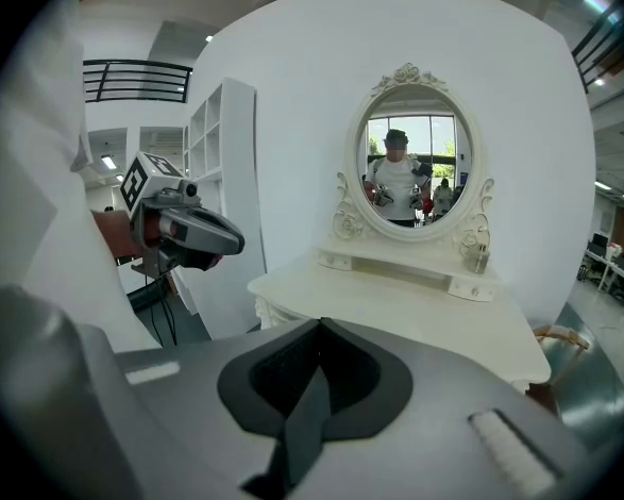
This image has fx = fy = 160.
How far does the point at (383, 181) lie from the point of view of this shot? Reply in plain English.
The point at (383, 181) sits about 0.614 meters away.

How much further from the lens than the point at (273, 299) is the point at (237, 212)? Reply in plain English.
Depth difference is 0.526 meters.

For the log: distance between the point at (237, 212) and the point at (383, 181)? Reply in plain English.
Looks like 0.948 meters.

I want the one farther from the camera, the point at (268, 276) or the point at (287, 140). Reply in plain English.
The point at (287, 140) is farther.

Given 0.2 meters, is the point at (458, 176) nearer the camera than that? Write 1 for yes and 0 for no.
0

